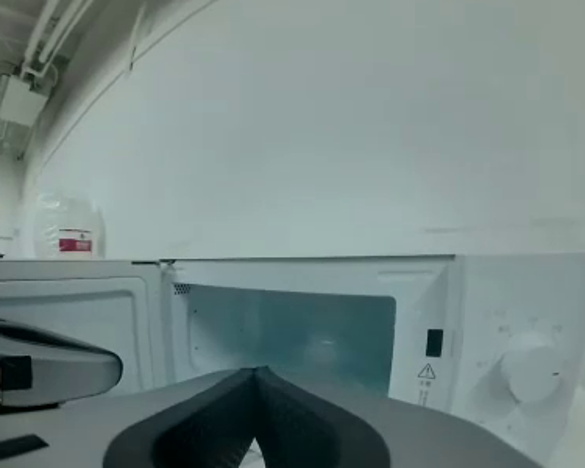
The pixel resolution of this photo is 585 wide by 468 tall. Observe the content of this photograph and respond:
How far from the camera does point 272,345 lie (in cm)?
45.5

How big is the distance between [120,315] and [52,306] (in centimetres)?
8.5

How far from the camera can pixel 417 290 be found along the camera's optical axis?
0.166m

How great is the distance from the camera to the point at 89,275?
0.214 m

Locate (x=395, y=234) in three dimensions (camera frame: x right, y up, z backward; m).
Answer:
(0.193, 0.000, -0.430)

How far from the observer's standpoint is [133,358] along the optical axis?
0.811 ft

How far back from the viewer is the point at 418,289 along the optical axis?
16.5cm

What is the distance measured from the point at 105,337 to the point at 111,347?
0.62 inches

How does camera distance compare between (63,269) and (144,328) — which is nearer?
(63,269)

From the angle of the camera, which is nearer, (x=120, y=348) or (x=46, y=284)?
(x=46, y=284)

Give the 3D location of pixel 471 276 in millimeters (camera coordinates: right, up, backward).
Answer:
(112, -25, -128)

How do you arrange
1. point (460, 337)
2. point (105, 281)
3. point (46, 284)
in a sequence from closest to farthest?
point (460, 337) < point (46, 284) < point (105, 281)

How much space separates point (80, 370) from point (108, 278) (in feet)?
0.497

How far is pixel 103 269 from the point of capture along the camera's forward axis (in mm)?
227

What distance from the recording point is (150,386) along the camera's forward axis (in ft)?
0.850

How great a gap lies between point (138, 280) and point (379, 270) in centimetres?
28.1

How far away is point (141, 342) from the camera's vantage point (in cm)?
25.9
